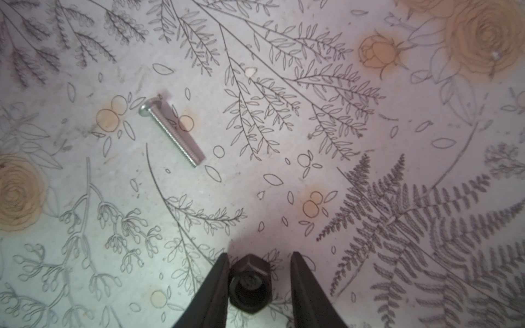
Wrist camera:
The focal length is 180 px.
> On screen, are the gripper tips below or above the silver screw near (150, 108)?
The gripper tips appear below the silver screw near (150, 108) in the photo.
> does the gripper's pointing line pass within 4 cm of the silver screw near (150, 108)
no
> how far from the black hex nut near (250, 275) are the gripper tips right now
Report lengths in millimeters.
Around 8 mm, I'd say.
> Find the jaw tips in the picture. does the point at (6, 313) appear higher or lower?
The point at (6, 313) is lower in the picture.
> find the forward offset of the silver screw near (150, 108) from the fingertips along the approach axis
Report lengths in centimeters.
3.5 cm along the approach axis.
